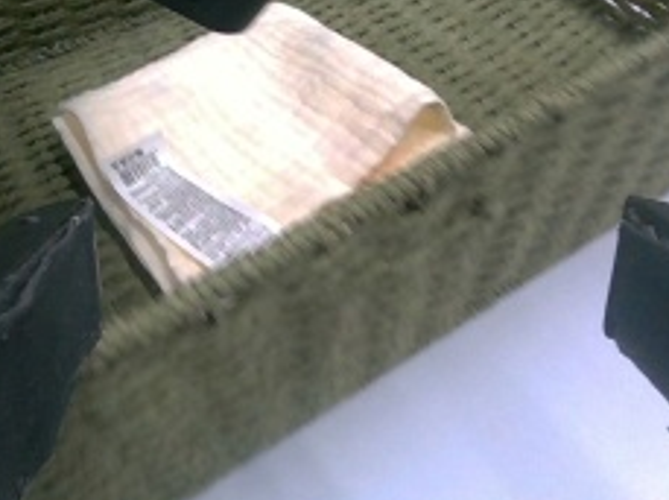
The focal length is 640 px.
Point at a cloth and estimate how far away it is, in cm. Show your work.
Location: (267, 112)
Endpoints: (104, 204), (377, 59)
Size in the image = √((377 - 104)² + (204 - 59)²) = 309 px
Actual size ≈ 13.6 cm
Distance from the camera = focal length · actual size / size in the image = 640 · 13.6 / 309 = 28.2 cm
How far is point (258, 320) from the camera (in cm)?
14.8
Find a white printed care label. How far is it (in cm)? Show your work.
Location: (217, 229)
Endpoints: (166, 232), (203, 182)
Size in the image = √((203 - 166)² + (232 - 182)²) = 62 px
Actual size ≈ 2.6 cm
Distance from the camera = focal length · actual size / size in the image = 640 · 2.6 / 62 = 26.8 cm
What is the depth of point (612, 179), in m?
0.225
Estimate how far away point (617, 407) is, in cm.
22.9
